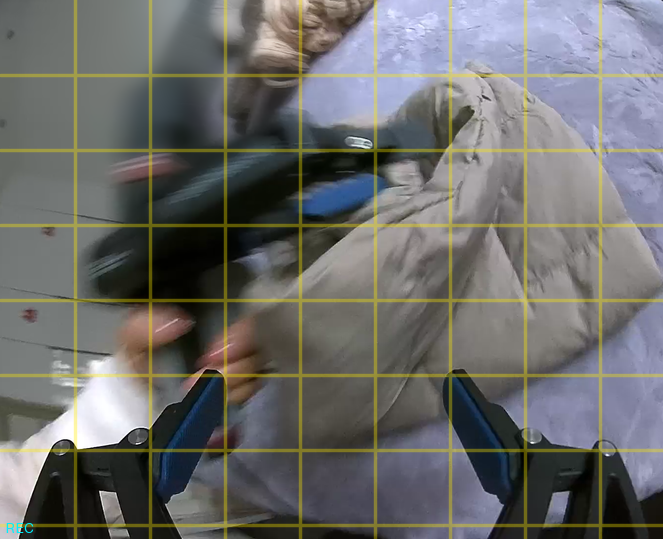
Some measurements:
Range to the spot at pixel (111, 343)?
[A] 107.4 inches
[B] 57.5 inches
B
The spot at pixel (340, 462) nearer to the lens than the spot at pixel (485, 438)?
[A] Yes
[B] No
B
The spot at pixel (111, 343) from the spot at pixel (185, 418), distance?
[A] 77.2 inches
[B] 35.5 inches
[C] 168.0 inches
A
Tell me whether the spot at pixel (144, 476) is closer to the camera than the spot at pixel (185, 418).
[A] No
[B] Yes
B
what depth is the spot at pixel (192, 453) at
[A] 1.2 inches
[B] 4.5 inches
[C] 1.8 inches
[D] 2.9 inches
D
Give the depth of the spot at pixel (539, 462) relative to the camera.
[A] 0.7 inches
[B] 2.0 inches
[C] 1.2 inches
B
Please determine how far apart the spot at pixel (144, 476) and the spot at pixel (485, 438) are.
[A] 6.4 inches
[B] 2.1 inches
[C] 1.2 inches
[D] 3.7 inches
D
